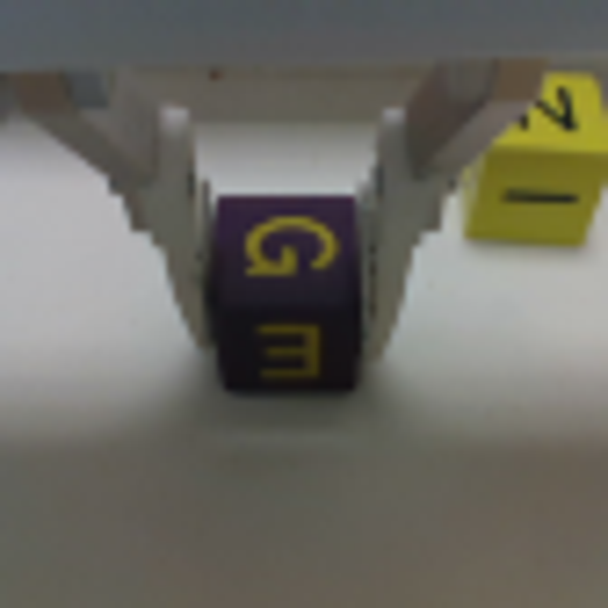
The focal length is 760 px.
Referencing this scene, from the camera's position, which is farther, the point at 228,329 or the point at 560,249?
the point at 560,249

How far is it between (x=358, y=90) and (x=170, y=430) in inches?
5.80

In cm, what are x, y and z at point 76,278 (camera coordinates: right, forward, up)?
(-6.6, 21.3, 0.7)

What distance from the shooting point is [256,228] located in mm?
182

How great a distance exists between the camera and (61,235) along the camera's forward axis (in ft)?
0.734

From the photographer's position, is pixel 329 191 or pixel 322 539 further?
pixel 329 191

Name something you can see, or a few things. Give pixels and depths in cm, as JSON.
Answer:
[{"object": "yellow block", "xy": [539, 177], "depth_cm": 20.7}, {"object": "purple block", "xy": [300, 300], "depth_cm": 17.1}]

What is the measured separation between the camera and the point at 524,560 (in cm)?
16.3

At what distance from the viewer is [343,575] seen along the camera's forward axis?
6.35 inches

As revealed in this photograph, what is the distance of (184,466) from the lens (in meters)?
0.176

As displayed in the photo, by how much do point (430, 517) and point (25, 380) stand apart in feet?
0.341

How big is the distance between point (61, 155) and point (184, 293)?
0.328 ft

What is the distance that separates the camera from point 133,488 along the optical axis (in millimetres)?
173

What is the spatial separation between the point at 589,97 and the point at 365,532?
0.134m

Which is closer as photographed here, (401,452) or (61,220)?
(401,452)

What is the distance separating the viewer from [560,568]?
0.162 m

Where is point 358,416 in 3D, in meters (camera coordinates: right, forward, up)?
(0.011, 0.186, -0.027)

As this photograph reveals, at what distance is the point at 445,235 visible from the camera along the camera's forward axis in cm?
22.6
